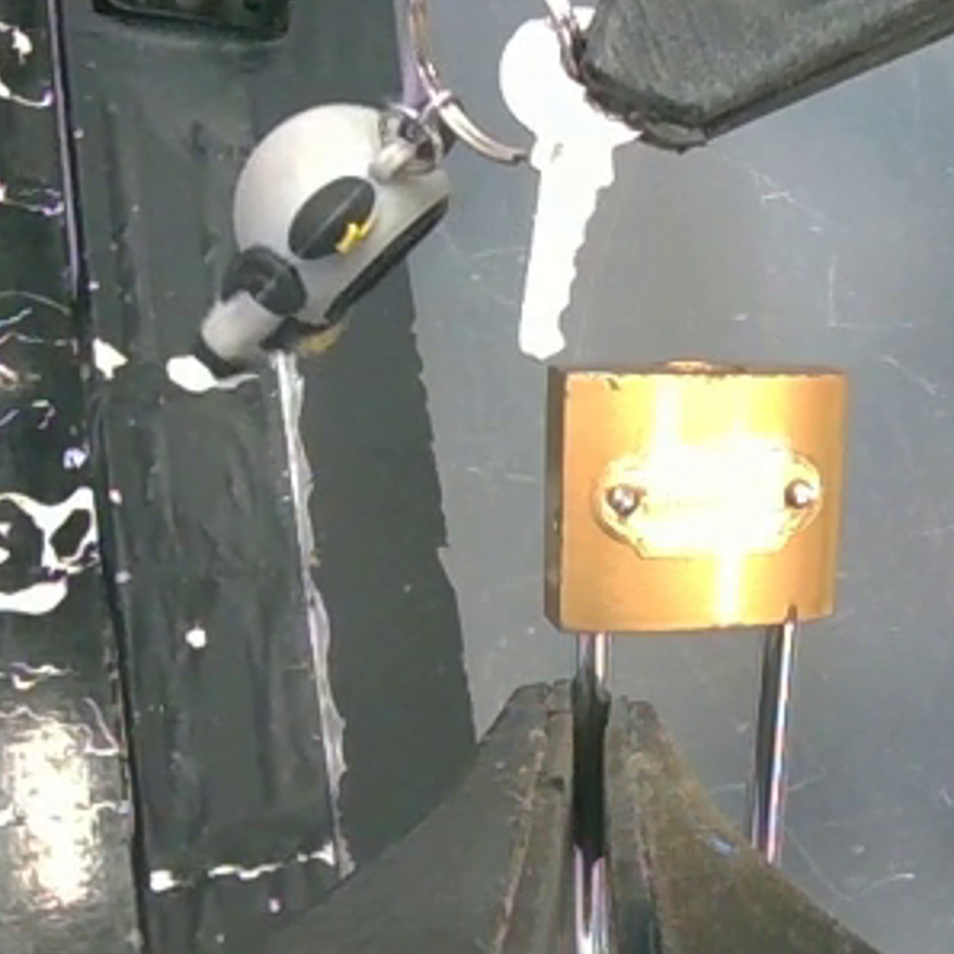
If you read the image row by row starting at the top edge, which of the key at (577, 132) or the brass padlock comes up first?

the key

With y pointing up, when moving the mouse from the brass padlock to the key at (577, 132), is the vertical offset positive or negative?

positive

